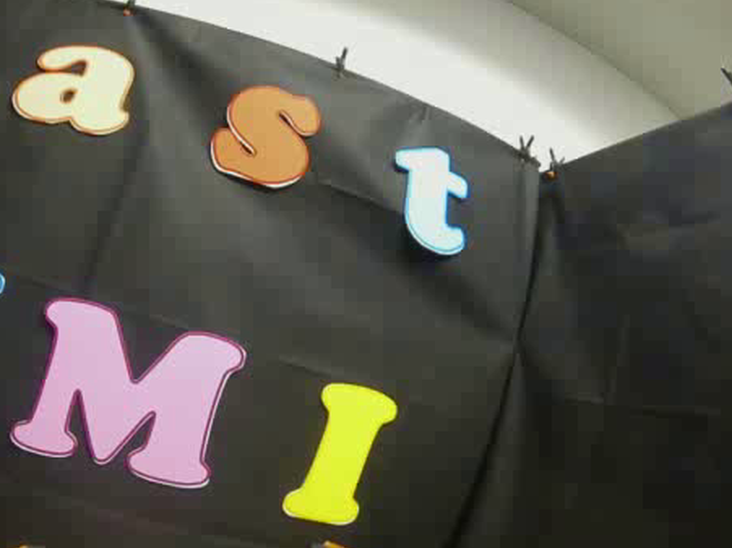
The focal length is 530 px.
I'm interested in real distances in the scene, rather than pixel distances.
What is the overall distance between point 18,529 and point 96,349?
398 mm

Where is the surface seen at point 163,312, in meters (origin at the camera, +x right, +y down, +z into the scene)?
(-0.342, 0.072, 0.855)

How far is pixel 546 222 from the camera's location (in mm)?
1278

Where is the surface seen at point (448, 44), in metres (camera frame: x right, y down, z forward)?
(0.311, -0.807, 1.516)

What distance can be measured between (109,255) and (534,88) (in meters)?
1.465

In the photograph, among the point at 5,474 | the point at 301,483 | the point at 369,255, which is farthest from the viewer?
the point at 369,255

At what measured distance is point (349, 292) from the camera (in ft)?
3.324

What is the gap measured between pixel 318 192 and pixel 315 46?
552mm

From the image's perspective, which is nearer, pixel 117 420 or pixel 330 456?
pixel 117 420

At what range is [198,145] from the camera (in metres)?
0.961

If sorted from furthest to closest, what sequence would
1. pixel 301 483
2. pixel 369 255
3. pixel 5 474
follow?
pixel 369 255
pixel 301 483
pixel 5 474

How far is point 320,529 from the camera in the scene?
2.902ft

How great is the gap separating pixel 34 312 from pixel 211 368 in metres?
0.328

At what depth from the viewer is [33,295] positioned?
30.11 inches

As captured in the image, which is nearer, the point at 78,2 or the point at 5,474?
the point at 5,474

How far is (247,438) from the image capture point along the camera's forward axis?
86.6cm

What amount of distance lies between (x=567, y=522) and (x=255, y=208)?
35.29 inches

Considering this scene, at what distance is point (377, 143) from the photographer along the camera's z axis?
1133 mm

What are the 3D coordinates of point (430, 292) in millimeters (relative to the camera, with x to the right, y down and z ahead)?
(135, 41, 1094)

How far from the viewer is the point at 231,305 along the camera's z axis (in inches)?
35.77

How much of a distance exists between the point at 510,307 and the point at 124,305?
81.3 centimetres

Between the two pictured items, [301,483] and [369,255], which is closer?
[301,483]

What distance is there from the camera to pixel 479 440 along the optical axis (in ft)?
3.521
